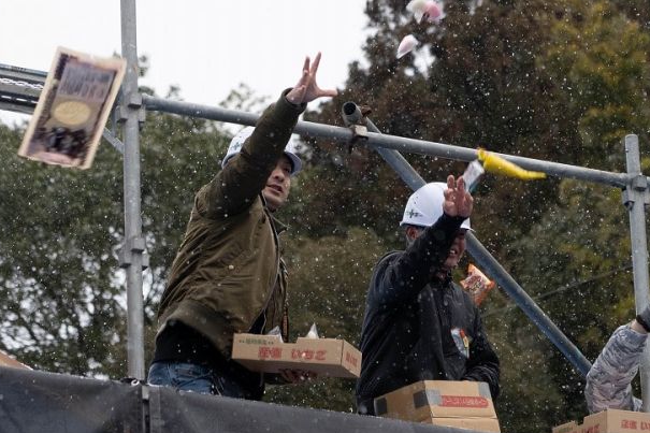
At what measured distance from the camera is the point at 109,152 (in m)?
54.0

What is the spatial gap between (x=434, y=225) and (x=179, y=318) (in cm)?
101

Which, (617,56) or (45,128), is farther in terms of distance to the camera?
(617,56)

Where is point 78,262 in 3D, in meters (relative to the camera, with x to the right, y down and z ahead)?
(-3.92, 0.74, 53.95)

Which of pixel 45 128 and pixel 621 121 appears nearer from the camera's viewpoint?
pixel 45 128

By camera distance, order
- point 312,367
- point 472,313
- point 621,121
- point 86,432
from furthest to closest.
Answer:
1. point 621,121
2. point 472,313
3. point 312,367
4. point 86,432

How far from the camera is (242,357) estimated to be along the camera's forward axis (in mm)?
10361

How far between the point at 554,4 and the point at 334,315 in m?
11.8

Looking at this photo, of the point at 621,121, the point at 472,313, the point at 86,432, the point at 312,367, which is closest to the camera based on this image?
the point at 86,432

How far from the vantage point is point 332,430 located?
9538 millimetres

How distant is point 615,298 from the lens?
142 ft

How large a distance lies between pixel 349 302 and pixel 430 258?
111 feet

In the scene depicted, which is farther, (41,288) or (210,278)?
(41,288)

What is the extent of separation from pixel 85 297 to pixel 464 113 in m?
6.98

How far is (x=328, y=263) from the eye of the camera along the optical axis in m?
45.9

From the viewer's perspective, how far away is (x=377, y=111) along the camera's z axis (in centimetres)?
5589

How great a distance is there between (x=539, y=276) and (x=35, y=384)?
36.1 meters

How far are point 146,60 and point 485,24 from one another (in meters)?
6.20

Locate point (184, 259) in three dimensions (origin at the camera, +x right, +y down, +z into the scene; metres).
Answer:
(-0.46, 0.14, 11.15)

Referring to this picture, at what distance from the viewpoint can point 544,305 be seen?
145 ft

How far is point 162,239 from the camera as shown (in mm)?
52019

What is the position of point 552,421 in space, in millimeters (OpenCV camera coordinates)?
(2883, 2598, 42965)

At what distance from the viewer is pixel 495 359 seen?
1266 cm
